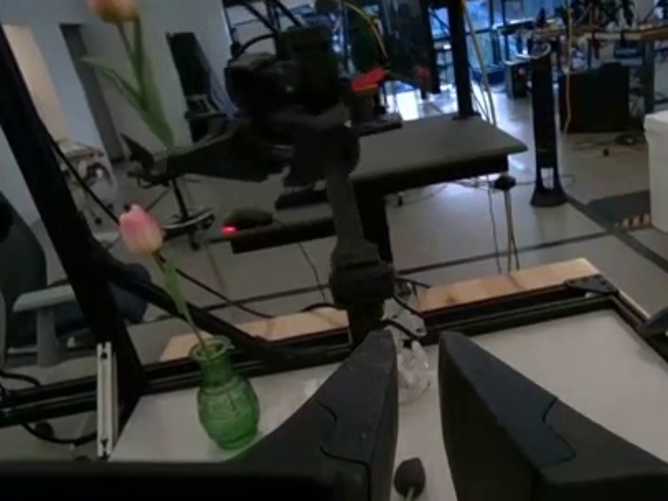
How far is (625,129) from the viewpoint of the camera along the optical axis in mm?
4820

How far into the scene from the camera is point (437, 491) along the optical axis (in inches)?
21.08

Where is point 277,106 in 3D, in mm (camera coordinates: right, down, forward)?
(-53, -140, 529)

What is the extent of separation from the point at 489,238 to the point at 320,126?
2830 millimetres

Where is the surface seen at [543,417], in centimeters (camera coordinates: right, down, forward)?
(2.7, 2.1, 6.7)

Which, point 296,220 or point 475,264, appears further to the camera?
point 475,264

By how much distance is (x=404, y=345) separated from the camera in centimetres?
78.3

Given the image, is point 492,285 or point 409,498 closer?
point 409,498

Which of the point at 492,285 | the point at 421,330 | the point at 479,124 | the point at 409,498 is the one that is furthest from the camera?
the point at 479,124

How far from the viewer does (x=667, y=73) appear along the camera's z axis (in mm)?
4634

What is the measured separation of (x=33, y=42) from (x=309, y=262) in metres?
3.53

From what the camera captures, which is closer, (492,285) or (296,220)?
(492,285)

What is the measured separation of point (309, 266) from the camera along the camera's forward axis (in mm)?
3397

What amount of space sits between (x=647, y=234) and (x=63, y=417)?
9.703ft

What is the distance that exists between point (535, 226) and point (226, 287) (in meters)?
1.95

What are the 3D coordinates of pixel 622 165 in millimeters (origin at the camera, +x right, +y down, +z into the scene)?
(2227, -656, 3985)

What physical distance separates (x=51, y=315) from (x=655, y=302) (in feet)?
7.81

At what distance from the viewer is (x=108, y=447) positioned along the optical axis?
71.5 cm

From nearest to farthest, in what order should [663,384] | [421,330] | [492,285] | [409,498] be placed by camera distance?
[409,498] < [663,384] < [421,330] < [492,285]

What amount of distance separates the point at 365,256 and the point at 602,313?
0.36 metres

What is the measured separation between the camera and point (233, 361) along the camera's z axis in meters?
0.82

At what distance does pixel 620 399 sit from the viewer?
1.961 feet

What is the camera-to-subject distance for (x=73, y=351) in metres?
1.94
